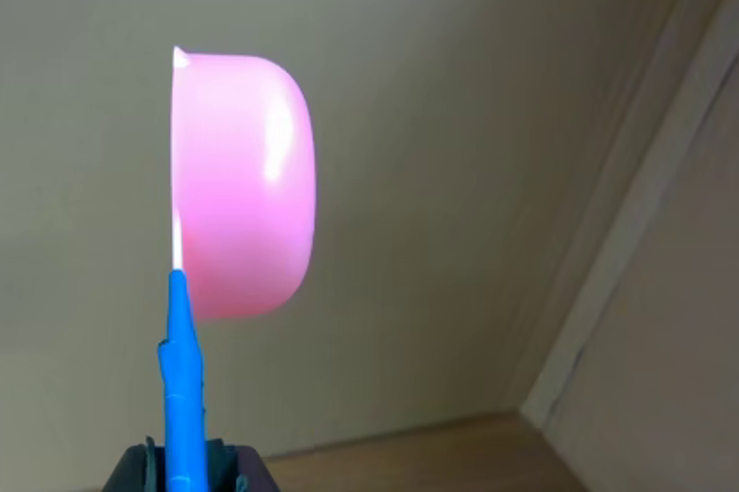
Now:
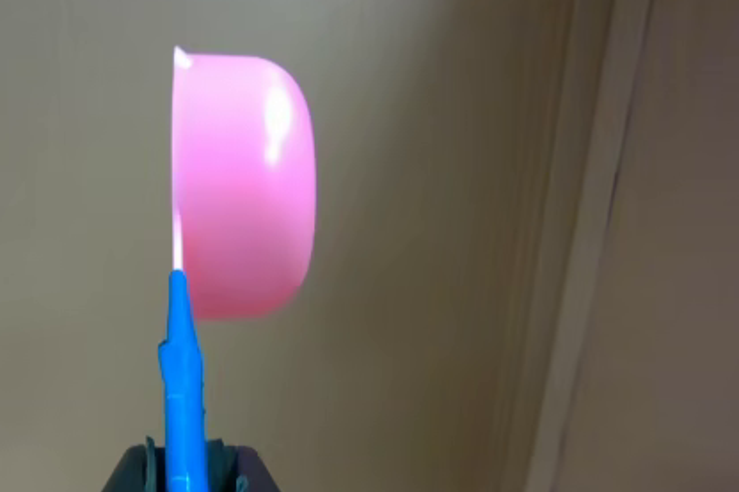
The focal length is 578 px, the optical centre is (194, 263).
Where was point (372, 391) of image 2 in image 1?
[399, 282]
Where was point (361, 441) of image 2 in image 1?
[377, 331]
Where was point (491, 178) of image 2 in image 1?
[579, 65]
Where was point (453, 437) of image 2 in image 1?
[469, 341]
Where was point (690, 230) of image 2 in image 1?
out of view
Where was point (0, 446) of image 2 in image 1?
[15, 284]
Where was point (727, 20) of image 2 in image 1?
out of view
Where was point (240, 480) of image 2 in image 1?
on the gripper
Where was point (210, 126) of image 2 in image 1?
moved
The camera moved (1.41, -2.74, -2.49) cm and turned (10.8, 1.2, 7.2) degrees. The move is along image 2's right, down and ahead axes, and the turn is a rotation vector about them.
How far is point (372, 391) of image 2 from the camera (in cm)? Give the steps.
Same point in image 1: (399, 282)
Lens distortion: small
With the camera's turn undone = (399, 282) rotated by (-10.8, -1.2, -7.2) degrees = (397, 366)
Parallax in x = 397 - 372 = 25 px
Pixels from centre = 397 - 194 = 203 px
Depth = (focal length · move right - pixels from centre · move ahead) / parallax = (578 · 1.41 - 203 · (-2.49)) / 25 = (814.98 - (-505.47)) / 25 = 1320.45 / 25 = 52.8 cm
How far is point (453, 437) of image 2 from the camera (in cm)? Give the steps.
Same point in image 1: (469, 341)
Lens distortion: small
With the camera's turn undone = (469, 341) rotated by (-10.8, -1.2, -7.2) degrees = (479, 418)
Parallax in x = 479 - 453 = 26 px
Pixels from centre = 479 - 194 = 285 px
Depth = (focal length · move right - pixels from centre · move ahead) / parallax = (578 · 1.41 - 285 · (-2.49)) / 26 = (814.98 - (-709.65)) / 26 = 1524.63 / 26 = 58.6 cm
